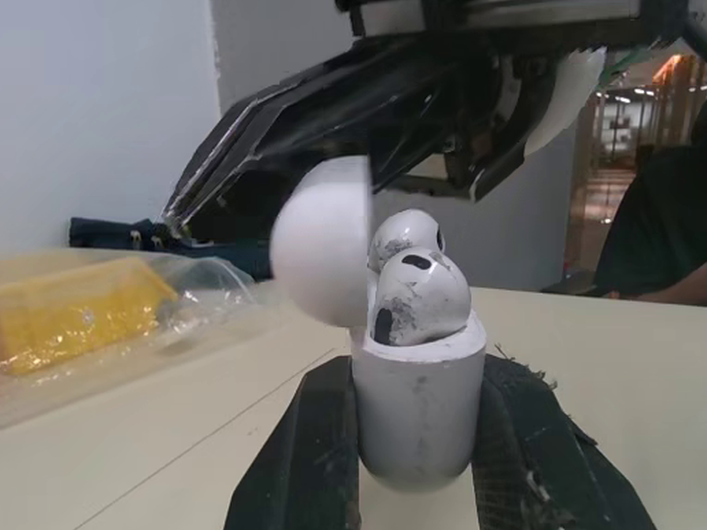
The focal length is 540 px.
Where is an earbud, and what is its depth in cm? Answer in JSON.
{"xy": [424, 292], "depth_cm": 7.2}
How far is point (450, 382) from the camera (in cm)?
7.3
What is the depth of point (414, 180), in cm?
14.5
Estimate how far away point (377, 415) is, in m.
0.08
